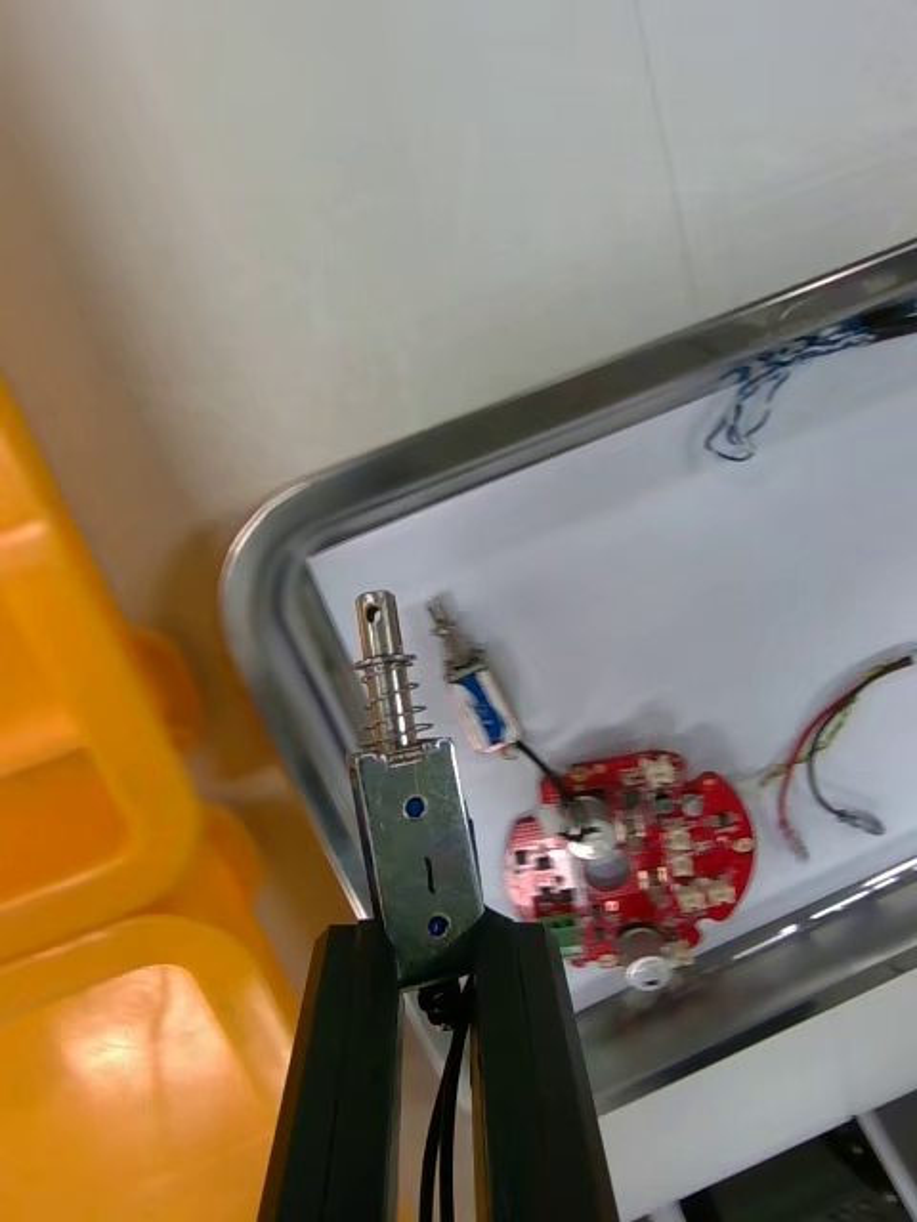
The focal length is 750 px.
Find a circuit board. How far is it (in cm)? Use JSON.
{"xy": [667, 854], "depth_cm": 26.8}
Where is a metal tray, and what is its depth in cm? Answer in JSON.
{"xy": [306, 690], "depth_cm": 22.2}
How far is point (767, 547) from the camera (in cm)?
25.6
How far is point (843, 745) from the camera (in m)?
0.285
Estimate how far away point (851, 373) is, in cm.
24.5
